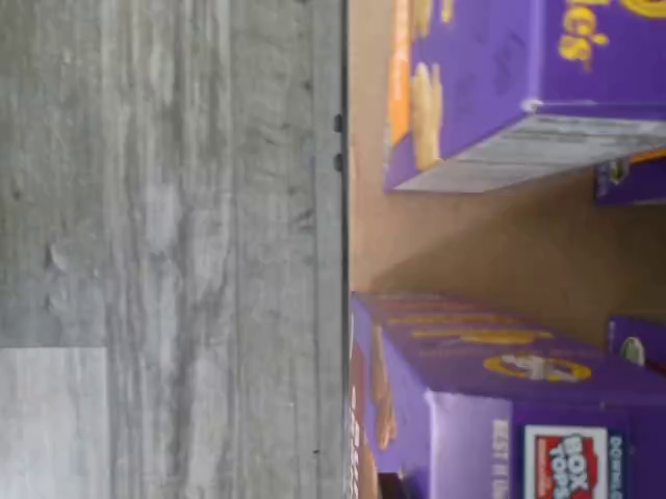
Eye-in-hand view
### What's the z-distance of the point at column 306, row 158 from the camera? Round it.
37 centimetres

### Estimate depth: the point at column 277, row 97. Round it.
37 centimetres

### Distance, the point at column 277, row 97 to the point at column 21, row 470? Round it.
26 centimetres

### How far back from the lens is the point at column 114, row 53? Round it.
36 centimetres

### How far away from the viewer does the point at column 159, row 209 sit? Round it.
37 centimetres

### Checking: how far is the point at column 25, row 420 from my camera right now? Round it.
37 centimetres

